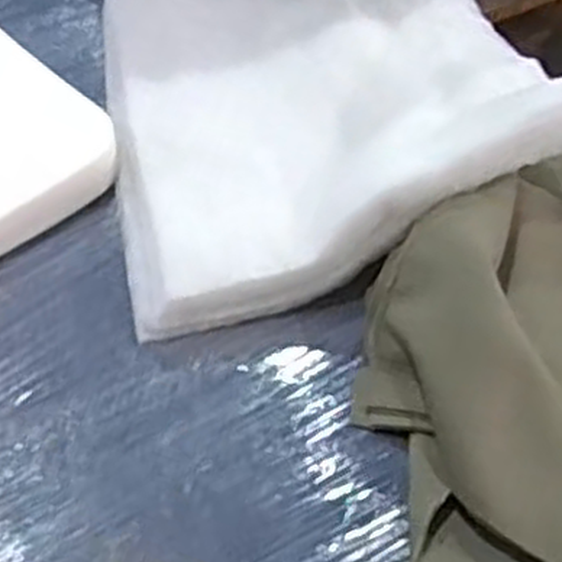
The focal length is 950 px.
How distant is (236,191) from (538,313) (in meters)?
0.34

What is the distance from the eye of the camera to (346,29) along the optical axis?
1196mm

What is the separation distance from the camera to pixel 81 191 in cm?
104.6

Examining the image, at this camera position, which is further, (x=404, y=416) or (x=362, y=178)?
(x=362, y=178)

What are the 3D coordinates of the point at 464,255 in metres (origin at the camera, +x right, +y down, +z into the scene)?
(0.176, -0.025, 0.915)

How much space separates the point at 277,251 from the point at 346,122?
0.20 meters

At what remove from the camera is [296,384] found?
3.134 ft

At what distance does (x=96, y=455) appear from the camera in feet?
2.96

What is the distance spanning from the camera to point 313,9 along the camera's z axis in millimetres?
1229

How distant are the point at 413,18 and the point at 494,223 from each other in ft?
1.41

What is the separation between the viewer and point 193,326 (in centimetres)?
96.1

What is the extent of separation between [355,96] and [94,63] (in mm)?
363

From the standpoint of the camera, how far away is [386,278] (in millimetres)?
954

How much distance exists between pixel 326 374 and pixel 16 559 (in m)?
0.33

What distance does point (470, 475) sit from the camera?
85.3 cm

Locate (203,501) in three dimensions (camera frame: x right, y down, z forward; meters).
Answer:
(-0.068, 0.194, 0.867)

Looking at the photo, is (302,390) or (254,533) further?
(302,390)

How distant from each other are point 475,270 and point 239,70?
0.42m

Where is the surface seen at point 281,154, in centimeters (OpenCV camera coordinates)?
(0.1, -14.2, 105.5)

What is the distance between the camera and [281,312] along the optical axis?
990mm
